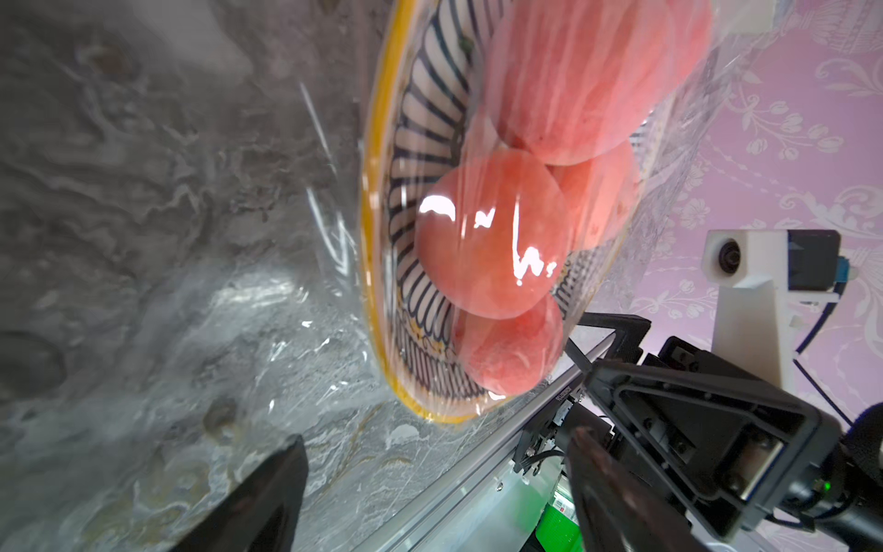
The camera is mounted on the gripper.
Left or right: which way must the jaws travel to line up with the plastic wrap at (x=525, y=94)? Right
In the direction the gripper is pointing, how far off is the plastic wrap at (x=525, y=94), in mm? Approximately 32 mm
